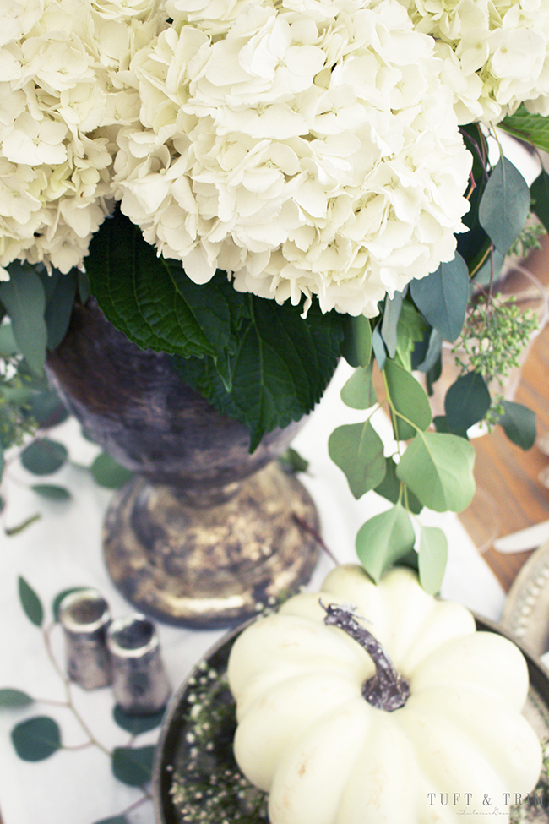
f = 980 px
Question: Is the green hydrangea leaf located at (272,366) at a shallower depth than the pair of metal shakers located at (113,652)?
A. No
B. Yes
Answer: B

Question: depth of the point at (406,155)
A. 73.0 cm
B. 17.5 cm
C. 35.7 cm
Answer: C

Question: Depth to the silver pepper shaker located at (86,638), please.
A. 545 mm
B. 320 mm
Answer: A

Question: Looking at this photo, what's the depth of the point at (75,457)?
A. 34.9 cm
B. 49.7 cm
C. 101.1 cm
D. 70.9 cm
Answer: D

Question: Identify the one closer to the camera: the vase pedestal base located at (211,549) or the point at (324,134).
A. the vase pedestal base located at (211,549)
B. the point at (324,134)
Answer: B

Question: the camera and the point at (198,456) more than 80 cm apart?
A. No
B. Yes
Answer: A

